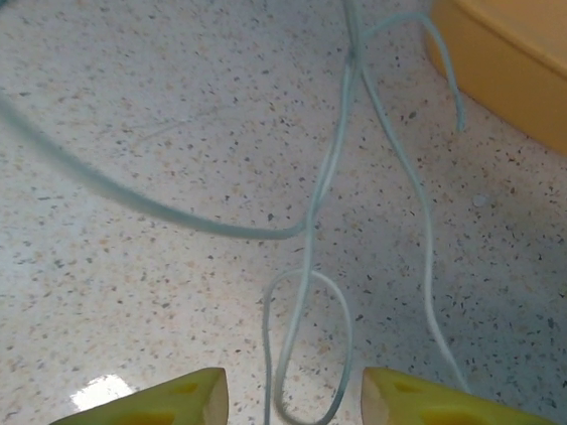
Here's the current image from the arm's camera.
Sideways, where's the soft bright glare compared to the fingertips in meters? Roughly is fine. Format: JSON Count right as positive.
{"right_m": -0.10}
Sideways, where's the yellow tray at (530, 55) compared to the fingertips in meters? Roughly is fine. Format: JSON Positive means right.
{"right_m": 0.11}
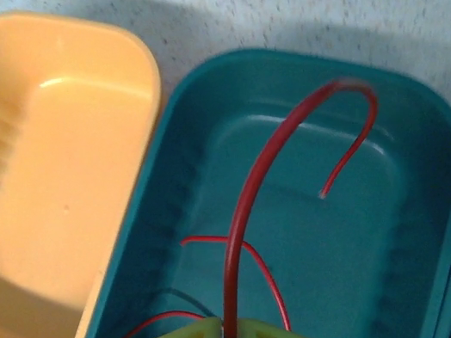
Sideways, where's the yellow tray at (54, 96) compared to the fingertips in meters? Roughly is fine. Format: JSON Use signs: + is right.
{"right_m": -0.15}
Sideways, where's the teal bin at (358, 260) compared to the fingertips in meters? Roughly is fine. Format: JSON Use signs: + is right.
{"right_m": 0.09}
